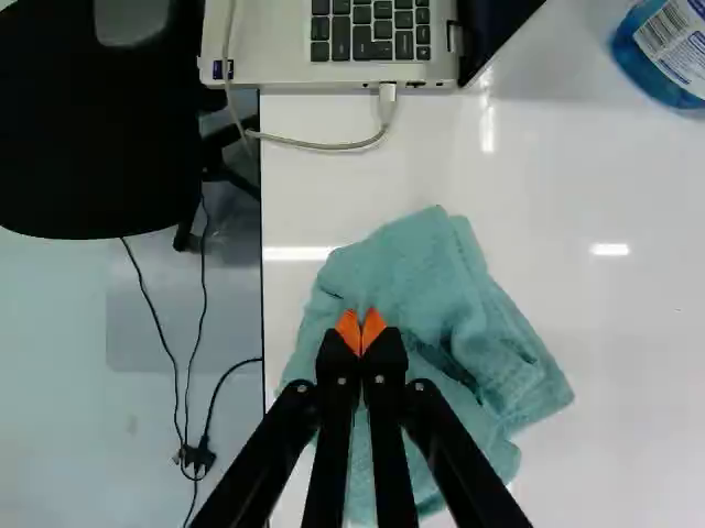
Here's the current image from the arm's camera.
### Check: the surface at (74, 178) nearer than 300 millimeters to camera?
No.

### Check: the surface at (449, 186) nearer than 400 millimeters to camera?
Yes.

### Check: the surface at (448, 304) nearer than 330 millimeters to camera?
Yes.

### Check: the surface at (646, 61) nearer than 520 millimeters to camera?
Yes.

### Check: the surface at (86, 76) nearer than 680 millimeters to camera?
Yes.

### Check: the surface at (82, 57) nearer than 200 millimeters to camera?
No.

